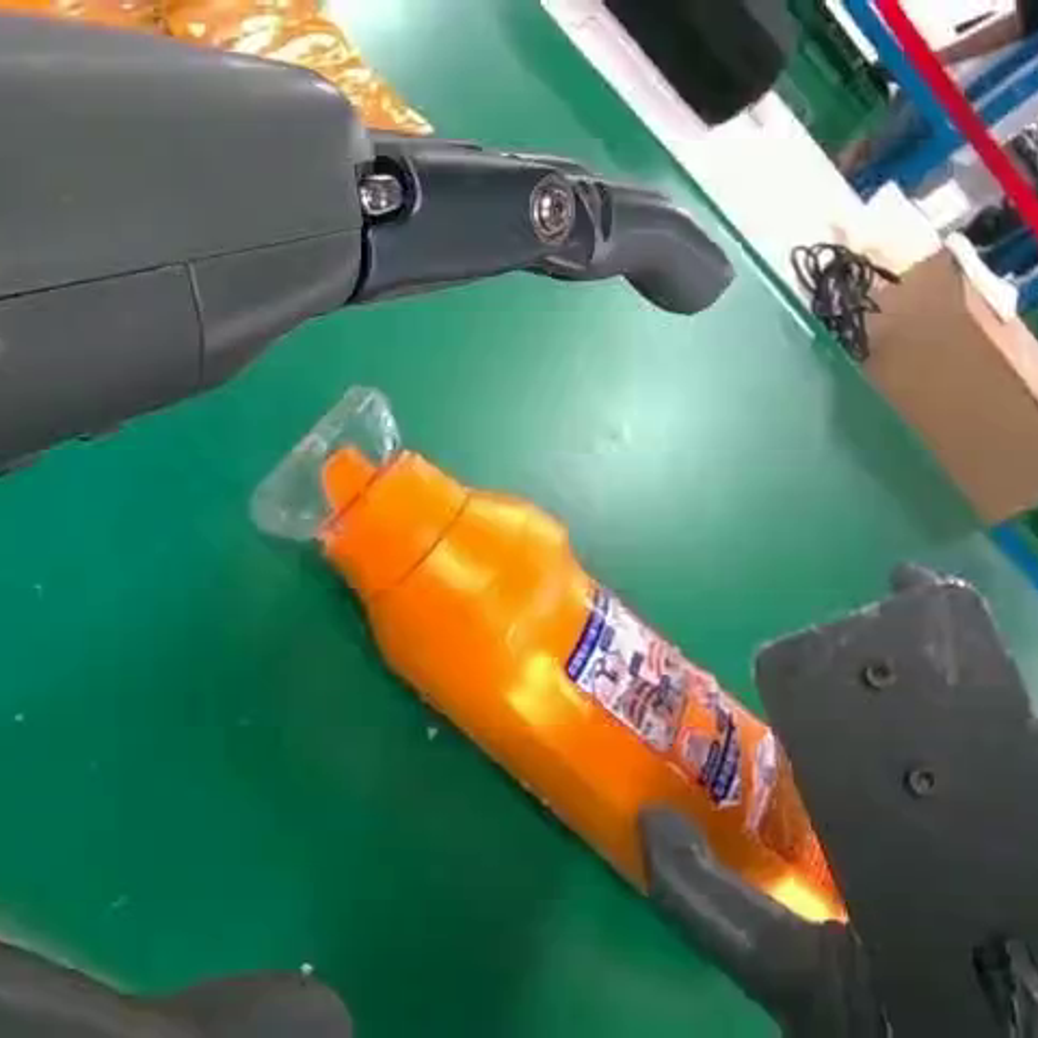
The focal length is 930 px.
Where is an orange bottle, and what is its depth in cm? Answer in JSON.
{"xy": [524, 649], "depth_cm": 31.0}
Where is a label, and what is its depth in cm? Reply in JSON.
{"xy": [632, 671], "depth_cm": 32.6}
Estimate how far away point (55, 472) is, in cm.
29.1
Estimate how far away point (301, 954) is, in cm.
27.0
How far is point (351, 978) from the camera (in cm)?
27.7
